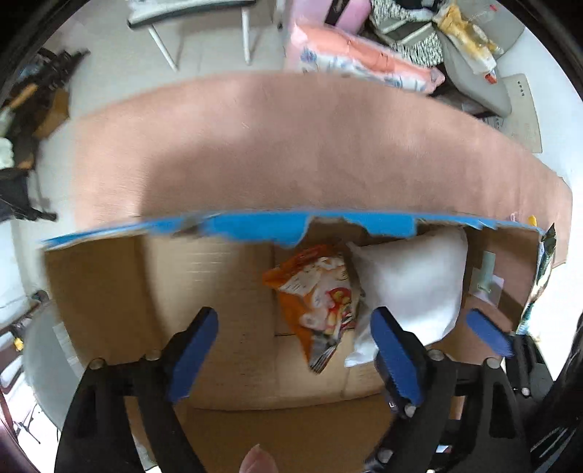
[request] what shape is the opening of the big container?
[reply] roughly rectangular
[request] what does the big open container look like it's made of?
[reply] brown cardboard
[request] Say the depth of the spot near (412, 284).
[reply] 14.7 centimeters
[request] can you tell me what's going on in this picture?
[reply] a black gripper is reaching over an open cardboard box that holds a shiny orange and white packet and a white bundle, with a cluttered room in the background.
